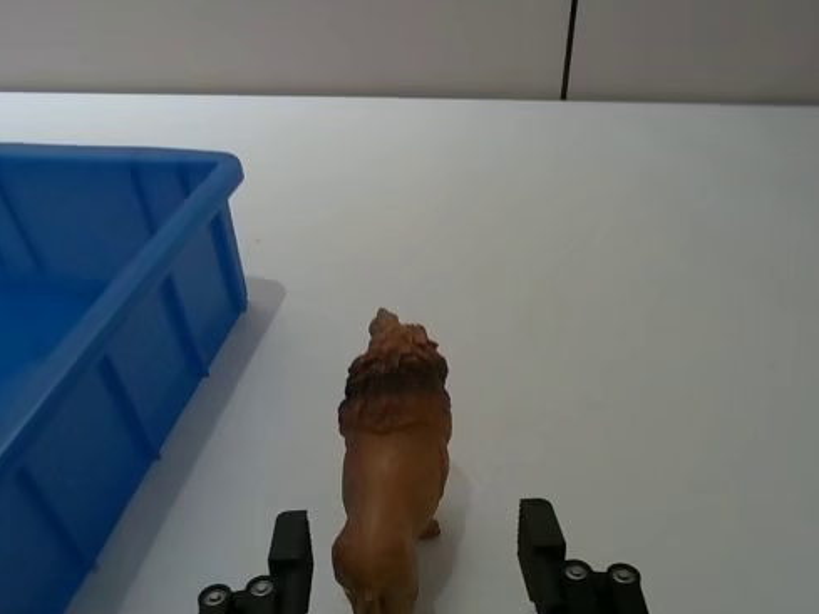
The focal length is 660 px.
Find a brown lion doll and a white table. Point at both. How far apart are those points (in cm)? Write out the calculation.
Brown lion doll: at (391, 445), depth ≈ 18.4 cm
White table: at (734, 293), depth ≈ 31.5 cm
Offset across the image ≈ 17.3 cm
Depth offset = 31.5 − 18.4 = 13.1 cm
Straight-line distance = √(offset across the image² + depth offset²) = √(17.3² + 13.1²) = 21.7 cm
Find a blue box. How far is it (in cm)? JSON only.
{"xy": [64, 168], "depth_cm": 30.1}
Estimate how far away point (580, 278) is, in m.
0.331
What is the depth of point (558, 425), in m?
0.259
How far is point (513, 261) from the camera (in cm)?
34.5
